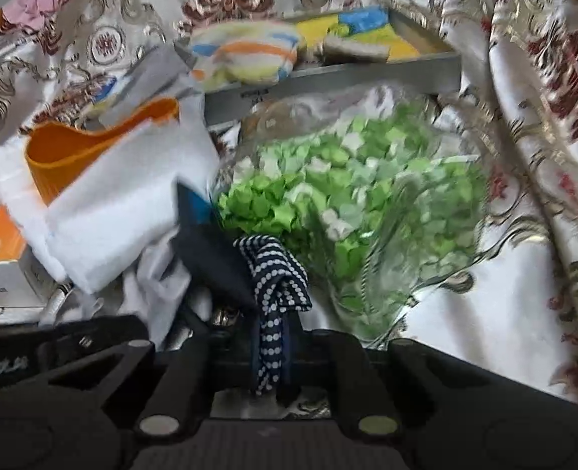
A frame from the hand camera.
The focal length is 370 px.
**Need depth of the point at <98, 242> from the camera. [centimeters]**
18 centimeters

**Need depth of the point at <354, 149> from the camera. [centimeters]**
19 centimeters

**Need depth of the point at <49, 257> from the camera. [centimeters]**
17 centimeters

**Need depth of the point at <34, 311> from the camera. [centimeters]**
19 centimeters

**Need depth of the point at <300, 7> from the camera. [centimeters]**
51 centimeters

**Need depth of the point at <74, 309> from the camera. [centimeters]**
19 centimeters

